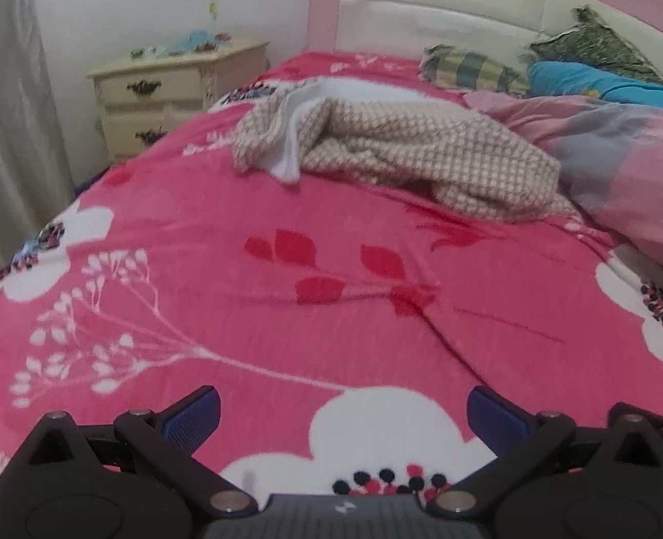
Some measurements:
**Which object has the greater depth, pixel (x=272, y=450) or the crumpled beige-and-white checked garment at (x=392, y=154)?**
crumpled beige-and-white checked garment at (x=392, y=154)

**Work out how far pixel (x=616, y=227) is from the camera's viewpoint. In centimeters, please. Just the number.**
41.2

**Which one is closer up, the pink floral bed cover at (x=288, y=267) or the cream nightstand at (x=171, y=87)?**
pink floral bed cover

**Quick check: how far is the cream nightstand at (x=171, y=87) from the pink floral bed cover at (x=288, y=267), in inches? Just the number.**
40.2

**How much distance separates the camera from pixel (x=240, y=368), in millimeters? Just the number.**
276

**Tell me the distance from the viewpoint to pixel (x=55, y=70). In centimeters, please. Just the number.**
101.1

